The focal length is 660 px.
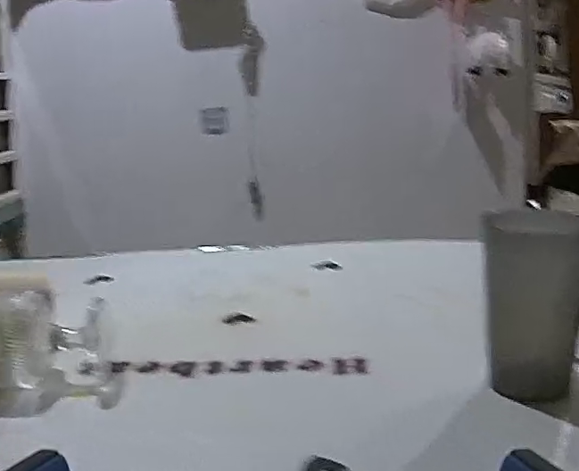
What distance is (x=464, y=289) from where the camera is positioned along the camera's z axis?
607 mm

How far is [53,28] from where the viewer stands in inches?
53.41

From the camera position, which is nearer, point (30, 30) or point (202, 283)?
point (202, 283)

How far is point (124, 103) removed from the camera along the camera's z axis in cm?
138.8

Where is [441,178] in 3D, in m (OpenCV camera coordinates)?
(0.318, -0.121, 1.367)

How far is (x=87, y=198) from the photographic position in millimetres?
1442

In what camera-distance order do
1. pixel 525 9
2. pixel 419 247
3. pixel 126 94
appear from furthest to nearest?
1. pixel 126 94
2. pixel 525 9
3. pixel 419 247

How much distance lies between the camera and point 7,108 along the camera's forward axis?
1.389 m

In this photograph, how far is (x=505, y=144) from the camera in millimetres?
1339

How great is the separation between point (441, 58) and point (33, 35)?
2.907ft

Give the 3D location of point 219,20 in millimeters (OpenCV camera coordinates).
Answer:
(-144, -449, 1329)

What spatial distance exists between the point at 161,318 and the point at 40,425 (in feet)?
0.656

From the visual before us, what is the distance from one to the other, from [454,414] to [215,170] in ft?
3.550

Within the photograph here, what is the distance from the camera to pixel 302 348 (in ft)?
1.656

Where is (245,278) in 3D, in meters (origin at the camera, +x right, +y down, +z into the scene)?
(-0.045, 0.045, 0.686)

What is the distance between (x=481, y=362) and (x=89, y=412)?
27.5 centimetres

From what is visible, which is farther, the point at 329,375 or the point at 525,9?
the point at 525,9

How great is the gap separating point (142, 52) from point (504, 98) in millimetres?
767

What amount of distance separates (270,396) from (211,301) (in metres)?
0.211

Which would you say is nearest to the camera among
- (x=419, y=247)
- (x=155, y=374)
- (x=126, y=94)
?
(x=155, y=374)

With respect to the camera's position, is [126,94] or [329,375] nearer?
[329,375]

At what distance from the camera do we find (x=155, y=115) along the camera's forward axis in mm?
1390

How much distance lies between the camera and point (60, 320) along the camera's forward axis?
0.595m
